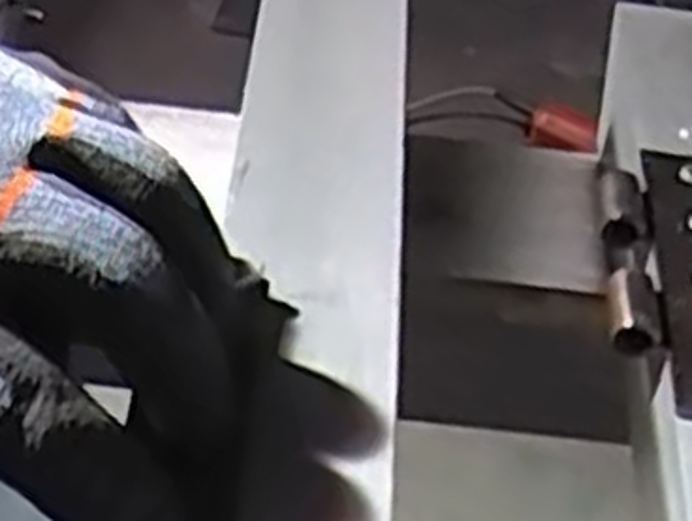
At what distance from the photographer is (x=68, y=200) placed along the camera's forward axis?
0.26m

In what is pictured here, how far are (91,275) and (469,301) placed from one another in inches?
14.22

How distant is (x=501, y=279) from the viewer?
0.59m

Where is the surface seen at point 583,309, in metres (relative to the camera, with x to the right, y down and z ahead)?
(0.104, 0.021, 0.586)

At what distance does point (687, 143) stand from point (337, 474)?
0.34 metres

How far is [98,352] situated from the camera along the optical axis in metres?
0.27

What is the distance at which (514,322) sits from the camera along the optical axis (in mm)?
601

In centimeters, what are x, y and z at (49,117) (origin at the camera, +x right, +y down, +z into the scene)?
(-6.1, -3.0, 26.8)

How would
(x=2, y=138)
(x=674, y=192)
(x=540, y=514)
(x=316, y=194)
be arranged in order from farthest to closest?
(x=540, y=514), (x=674, y=192), (x=316, y=194), (x=2, y=138)

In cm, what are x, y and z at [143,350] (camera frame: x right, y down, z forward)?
(-4.2, 1.9, 27.0)

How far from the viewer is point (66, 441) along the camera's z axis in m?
0.25

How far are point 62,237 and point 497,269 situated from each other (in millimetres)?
356

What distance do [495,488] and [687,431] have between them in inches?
28.60

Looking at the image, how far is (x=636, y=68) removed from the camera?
616mm

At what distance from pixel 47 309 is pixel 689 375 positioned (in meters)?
0.29

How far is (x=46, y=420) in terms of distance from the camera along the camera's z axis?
0.25 metres

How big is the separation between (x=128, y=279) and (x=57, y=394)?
27 mm

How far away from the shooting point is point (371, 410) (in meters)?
0.32

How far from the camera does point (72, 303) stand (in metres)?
0.26

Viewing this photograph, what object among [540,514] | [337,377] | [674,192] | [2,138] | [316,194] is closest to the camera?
[2,138]

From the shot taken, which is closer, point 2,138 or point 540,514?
point 2,138

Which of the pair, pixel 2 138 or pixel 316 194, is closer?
pixel 2 138
